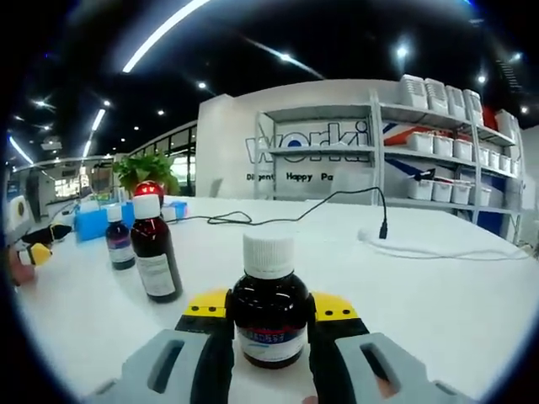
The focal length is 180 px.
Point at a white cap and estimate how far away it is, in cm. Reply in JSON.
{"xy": [269, 252], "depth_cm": 8.2}
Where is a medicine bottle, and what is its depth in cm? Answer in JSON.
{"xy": [269, 313], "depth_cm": 7.8}
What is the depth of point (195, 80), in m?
2.33
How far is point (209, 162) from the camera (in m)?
3.12
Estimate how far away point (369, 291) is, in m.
0.18
